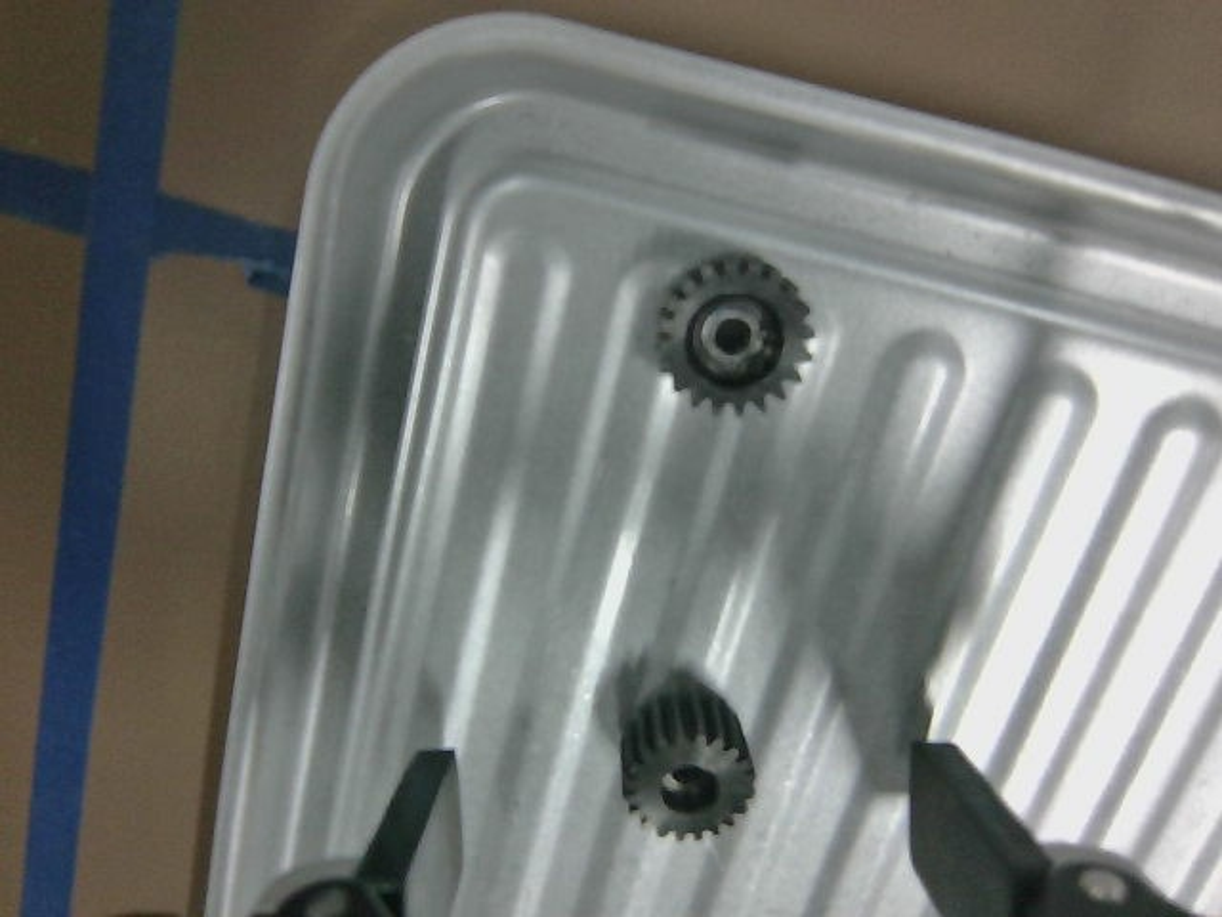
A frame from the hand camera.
Along the camera's viewing axis, the small dark gear near (736, 333) is 5 in out.
The camera depth at the ribbed metal tray is 5 in.
